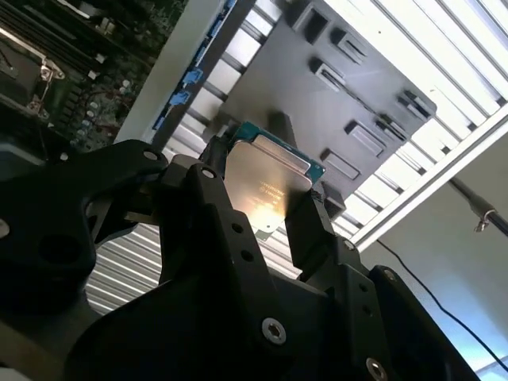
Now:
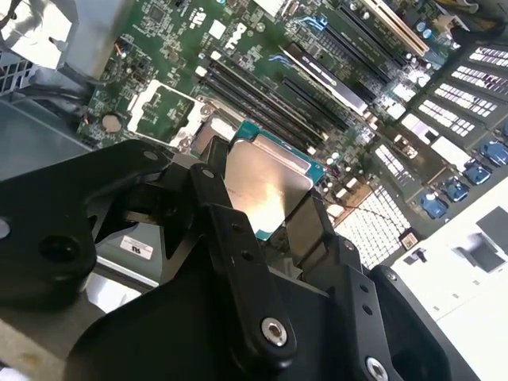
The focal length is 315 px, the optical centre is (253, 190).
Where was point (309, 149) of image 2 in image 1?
[89, 73]
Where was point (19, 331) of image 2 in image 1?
on the gripper
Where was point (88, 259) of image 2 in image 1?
on the gripper
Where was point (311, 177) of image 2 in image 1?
moved
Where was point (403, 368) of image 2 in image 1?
on the gripper
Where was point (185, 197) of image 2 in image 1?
on the gripper
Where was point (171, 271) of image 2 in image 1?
on the gripper
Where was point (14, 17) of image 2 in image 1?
out of view
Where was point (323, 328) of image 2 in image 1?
on the gripper
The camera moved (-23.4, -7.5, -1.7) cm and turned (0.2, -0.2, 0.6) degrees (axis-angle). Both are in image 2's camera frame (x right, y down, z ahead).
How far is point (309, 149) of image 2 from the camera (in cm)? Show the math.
In image 1: (89, 73)
Lens distortion: small
Corrected for the turn = (89, 73) rotated by (-0.2, 0.2, -0.6) degrees = (89, 76)
Parallax in x = 89 - 309 = -220 px
Pixels from centre = 89 - 253 = -164 px
Depth = (focal length * move right - pixels from centre * move ahead) / parallax = (315 * (-23.4) - (-164) * (-1.7)) / (-220) = (-7371 - 278.8) / (-220) = -7649.8 / (-220) = 34.8 cm
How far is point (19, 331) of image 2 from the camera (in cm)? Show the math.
In image 1: it moves with the camera, so can't triangulate
Depth by eye ~ 5.2 cm
